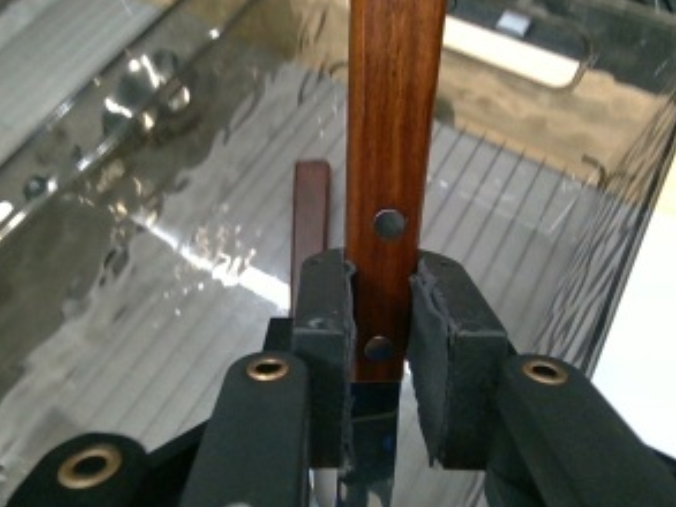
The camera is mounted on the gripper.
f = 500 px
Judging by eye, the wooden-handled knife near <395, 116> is 7.8 cm from the camera.
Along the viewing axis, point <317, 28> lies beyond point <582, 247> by 3.5 cm.
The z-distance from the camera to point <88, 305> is 19.1 cm.
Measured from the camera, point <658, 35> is 17.7 cm away.
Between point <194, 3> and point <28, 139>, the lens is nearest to point <28, 139>.
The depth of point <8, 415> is 19.0 cm.
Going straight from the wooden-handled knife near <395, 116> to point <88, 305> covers 16.0 cm.
